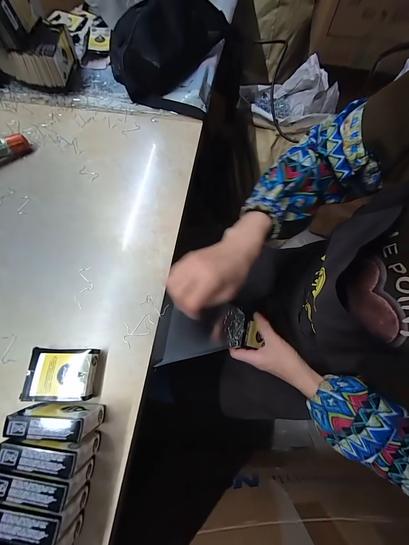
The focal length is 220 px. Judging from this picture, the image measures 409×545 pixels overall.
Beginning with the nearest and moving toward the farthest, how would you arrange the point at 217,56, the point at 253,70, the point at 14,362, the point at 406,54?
the point at 14,362 < the point at 217,56 < the point at 406,54 < the point at 253,70

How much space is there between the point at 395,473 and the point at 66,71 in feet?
2.679

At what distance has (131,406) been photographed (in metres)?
0.266

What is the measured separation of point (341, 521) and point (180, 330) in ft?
1.344

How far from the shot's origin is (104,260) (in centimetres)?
33.1

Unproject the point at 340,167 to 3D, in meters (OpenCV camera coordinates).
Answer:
(0.187, -0.145, 0.310)

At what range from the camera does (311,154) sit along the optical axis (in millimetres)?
327

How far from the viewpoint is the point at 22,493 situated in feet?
0.637

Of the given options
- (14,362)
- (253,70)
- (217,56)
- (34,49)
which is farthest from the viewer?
(253,70)

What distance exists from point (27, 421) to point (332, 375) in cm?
37.7

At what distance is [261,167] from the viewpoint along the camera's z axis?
785mm

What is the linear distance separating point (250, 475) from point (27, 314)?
573 mm

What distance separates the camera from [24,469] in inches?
7.86

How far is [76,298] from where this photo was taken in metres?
0.311

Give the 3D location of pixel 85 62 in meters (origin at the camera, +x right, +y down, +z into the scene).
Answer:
(-0.258, -0.456, 0.486)

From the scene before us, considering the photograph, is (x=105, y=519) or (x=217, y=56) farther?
(x=217, y=56)

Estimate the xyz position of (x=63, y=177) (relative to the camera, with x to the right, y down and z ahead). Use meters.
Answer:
(-0.242, -0.162, 0.384)

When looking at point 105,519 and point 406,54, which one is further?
point 406,54

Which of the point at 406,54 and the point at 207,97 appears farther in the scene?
the point at 406,54

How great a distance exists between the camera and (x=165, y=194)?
0.375m

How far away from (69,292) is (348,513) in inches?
23.03

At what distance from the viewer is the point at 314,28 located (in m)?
0.726

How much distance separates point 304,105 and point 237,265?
749mm
